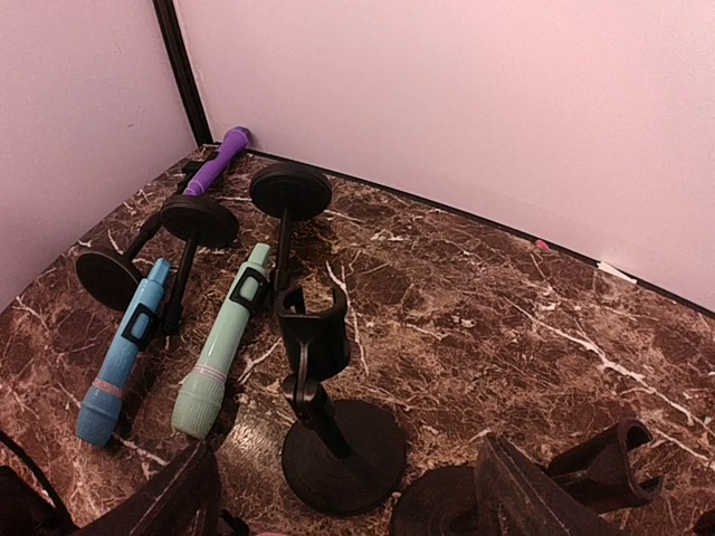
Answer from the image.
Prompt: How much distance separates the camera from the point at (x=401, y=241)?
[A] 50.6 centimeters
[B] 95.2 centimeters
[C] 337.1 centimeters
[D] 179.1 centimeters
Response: [A]

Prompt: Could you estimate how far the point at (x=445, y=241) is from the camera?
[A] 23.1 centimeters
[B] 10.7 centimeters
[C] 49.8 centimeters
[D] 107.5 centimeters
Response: [C]

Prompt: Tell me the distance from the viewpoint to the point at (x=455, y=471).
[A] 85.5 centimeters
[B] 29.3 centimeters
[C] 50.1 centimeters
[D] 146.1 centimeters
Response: [B]

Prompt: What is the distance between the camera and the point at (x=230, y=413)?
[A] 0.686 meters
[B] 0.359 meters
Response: [B]

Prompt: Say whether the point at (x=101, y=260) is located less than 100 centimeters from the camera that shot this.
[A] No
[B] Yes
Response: [B]

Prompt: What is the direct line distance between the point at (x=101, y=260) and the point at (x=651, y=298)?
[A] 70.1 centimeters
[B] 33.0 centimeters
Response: [A]

